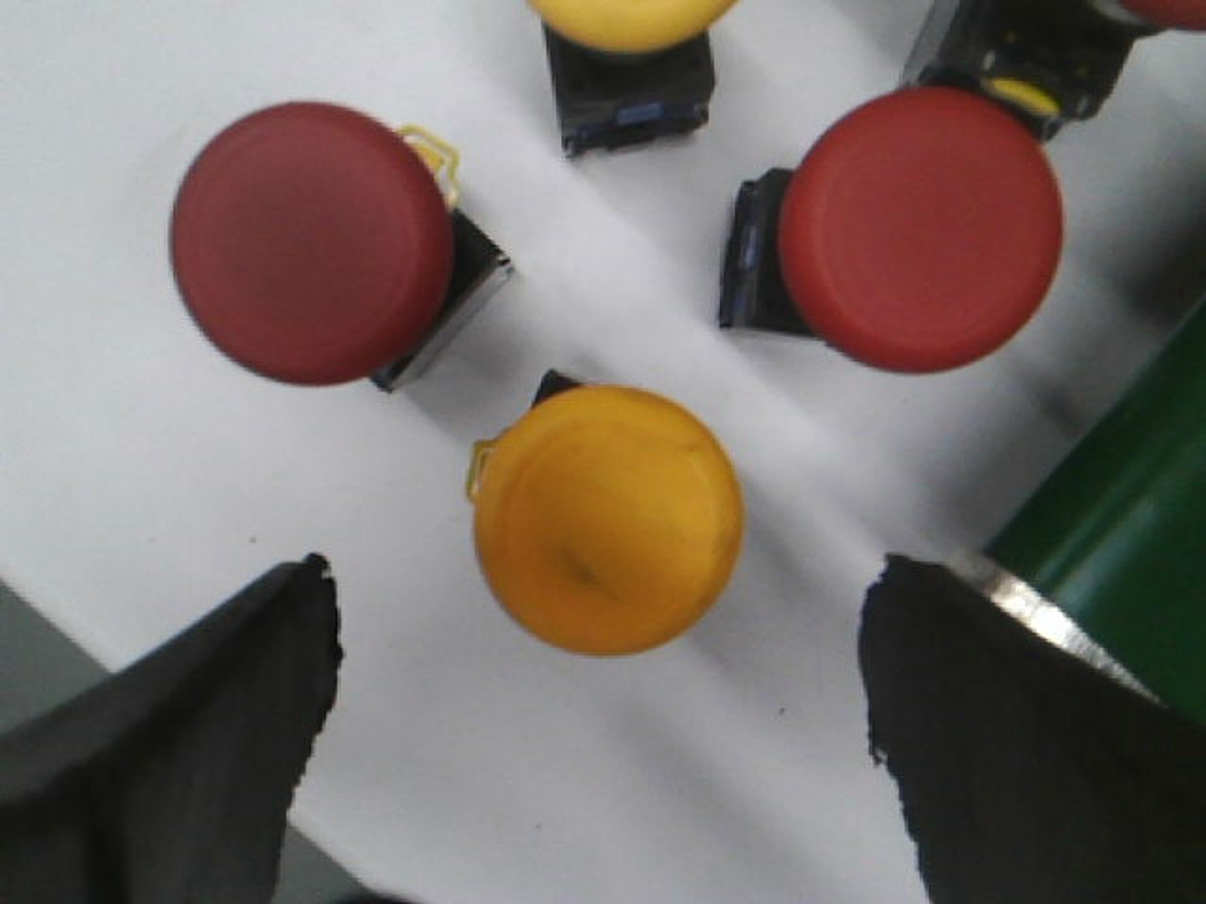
Would it be false to say the red button at (311, 225) is to the right of the outer yellow button at (609, 494) from the camera's view?
A: yes B: no
A: yes
Scanning the image left to right, which of the outer yellow button at (609, 494) or the red button at (311, 225) would the arm reach last?
A: the outer yellow button B: the red button
A: the outer yellow button
